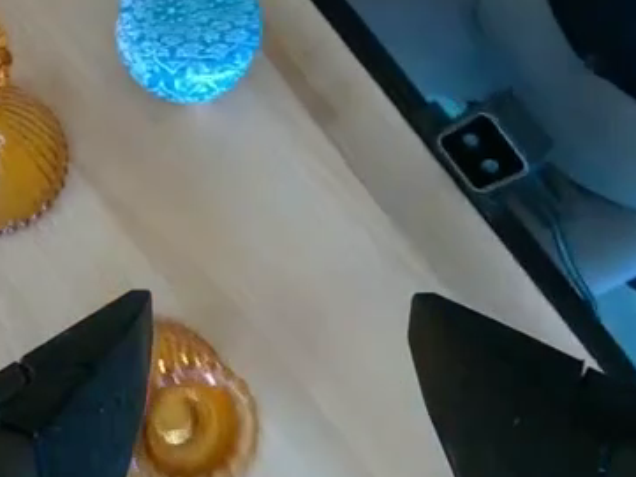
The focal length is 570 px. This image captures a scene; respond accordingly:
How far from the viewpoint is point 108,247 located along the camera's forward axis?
242 millimetres

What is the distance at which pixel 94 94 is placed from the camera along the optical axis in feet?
0.83

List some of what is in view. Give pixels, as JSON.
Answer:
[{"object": "round light-blue patterned glass holder", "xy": [187, 22]}]

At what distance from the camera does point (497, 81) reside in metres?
0.38

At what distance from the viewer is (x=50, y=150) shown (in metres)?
0.21

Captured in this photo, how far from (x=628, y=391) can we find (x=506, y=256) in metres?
0.31

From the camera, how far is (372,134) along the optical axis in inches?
14.09

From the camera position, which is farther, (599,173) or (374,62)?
(374,62)

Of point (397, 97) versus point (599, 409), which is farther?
point (397, 97)

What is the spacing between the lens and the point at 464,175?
361 millimetres

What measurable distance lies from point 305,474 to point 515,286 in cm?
19.0

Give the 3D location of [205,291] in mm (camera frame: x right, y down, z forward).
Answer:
(-52, 24, 254)

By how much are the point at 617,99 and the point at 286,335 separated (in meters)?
0.22

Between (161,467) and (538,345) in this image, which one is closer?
(538,345)

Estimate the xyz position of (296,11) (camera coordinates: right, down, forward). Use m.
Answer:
(-0.014, -0.142, 0.356)

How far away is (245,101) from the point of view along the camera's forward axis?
28.2cm

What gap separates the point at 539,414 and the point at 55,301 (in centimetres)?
20.6

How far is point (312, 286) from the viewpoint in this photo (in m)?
0.28
